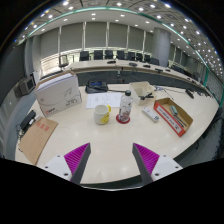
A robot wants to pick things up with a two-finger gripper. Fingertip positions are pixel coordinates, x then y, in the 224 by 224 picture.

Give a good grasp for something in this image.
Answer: [[121, 95], [133, 97]]

